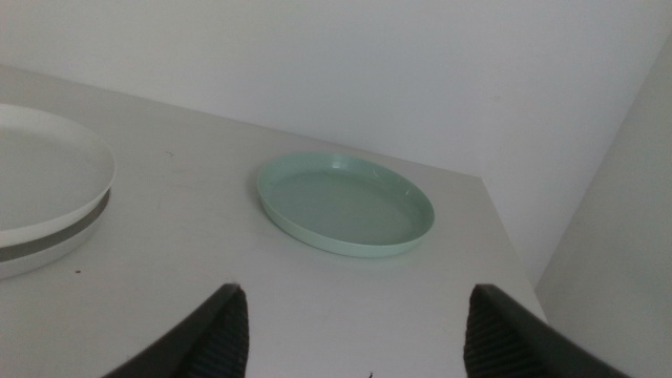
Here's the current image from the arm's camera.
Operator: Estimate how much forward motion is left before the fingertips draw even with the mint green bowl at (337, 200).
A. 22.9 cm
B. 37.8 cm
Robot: B.
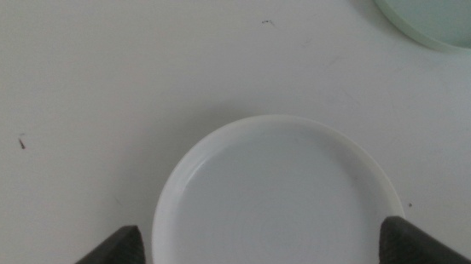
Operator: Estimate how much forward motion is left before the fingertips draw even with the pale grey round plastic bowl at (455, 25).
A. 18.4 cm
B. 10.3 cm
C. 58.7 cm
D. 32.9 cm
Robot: D.
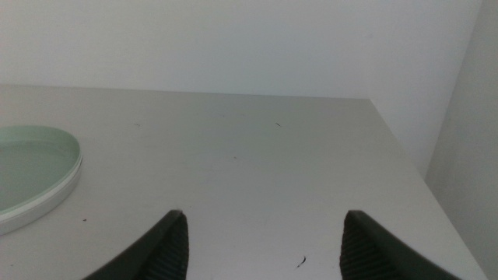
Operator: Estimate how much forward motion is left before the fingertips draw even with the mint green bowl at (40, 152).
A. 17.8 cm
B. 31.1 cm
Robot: B.
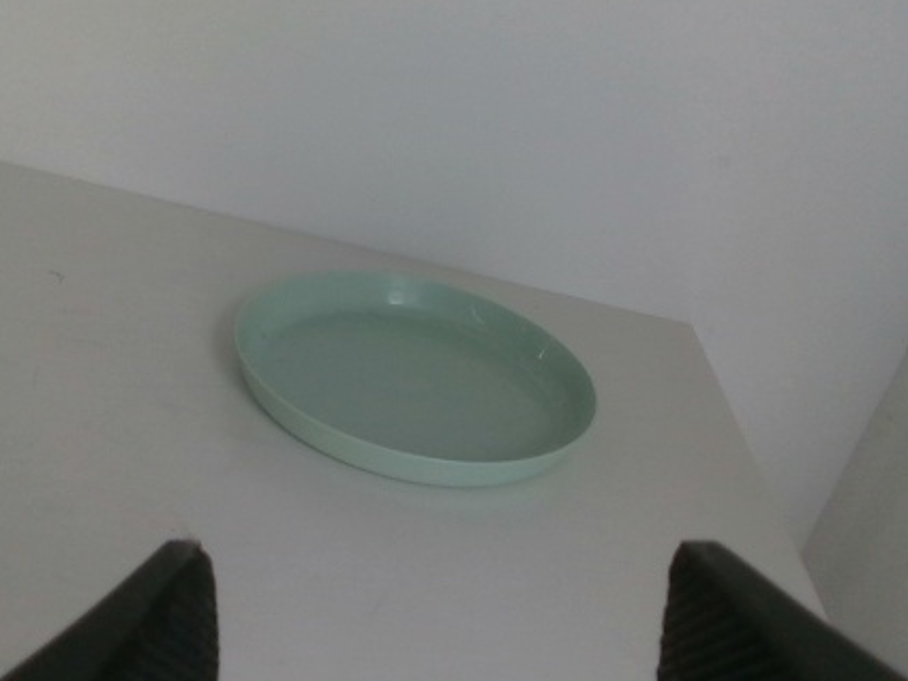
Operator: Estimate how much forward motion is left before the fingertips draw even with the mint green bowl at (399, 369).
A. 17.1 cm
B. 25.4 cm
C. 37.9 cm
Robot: C.
